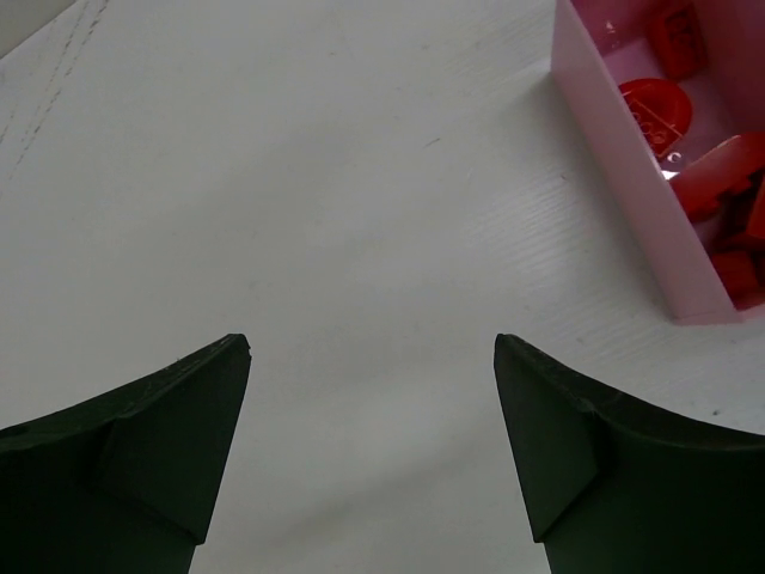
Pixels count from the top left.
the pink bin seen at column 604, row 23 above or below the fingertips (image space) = above
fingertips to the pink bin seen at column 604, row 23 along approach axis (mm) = 180
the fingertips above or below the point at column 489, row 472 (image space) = above
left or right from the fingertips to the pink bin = right
